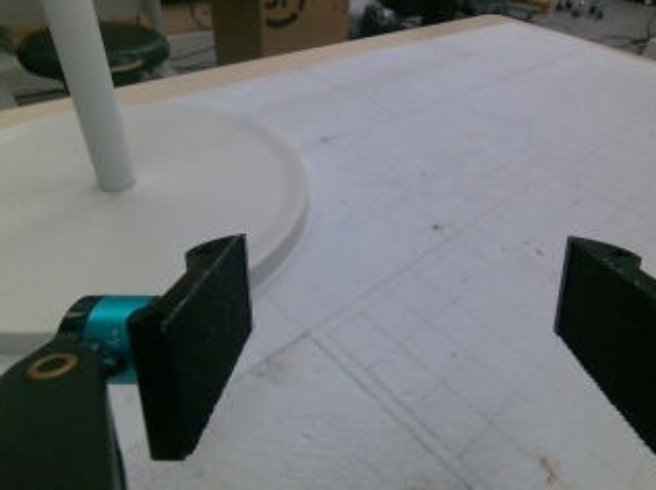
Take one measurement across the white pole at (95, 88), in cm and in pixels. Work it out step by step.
Physical span ≈ 1.8 cm
Opposite edges: (72, 95), (110, 84)
Apparent span = √((110 − 72)² + (95 − 84)²) = 40 px
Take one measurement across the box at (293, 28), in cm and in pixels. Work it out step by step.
Physical span ≈ 60.3 cm
Opposite edges: (214, 28), (346, 28)
Apparent span = 346 − 214 = 132 px
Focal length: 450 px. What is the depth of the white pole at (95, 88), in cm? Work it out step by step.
Depth = focal length × physical span ÷ apparent span = 450 × 1.8 ÷ 40 = 20.2 cm
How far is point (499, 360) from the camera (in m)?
0.20
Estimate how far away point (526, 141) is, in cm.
36.3
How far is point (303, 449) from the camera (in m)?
0.16
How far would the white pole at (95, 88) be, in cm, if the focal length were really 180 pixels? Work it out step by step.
Depth = focal length × physical span ÷ apparent span = 180 × 1.8 ÷ 40 = 8.1 cm
